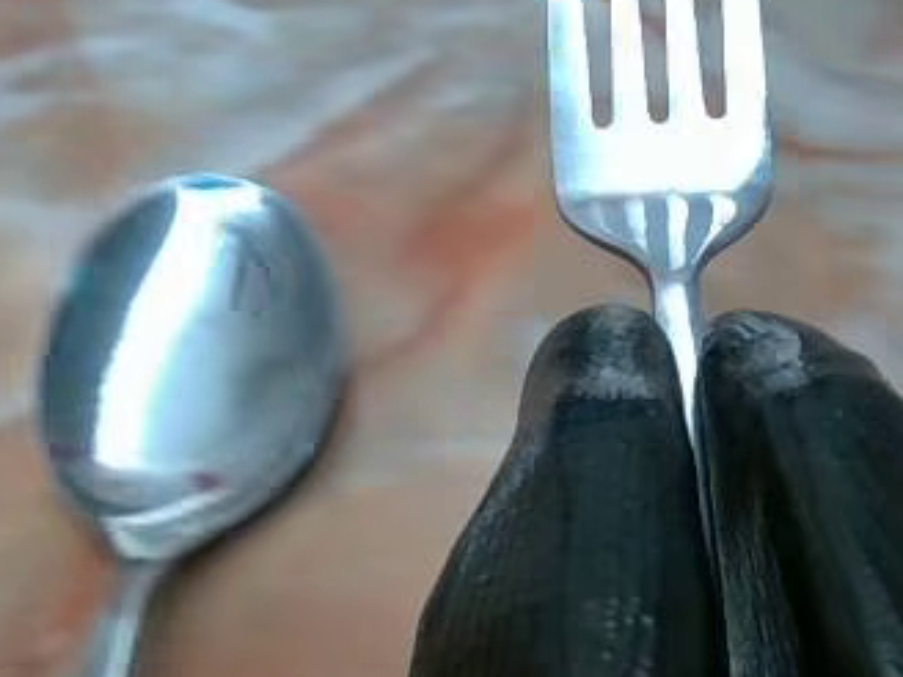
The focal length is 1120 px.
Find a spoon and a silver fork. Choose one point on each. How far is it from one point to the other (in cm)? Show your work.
Spoon: at (194, 359), depth ≈ 14.7 cm
Silver fork: at (673, 188), depth ≈ 13.2 cm
Offset in the image plane ≈ 6.4 cm
Depth offset = 14.7 - 13.2 = 1.5 cm
Distance = sqrt(offset in the image plane^2 + depth offset^2) = sqrt(6.4^2 + 1.5^2) = 6.6 cm
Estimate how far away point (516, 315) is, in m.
0.16
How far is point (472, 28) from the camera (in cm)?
22.9
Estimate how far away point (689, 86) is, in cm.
13.4
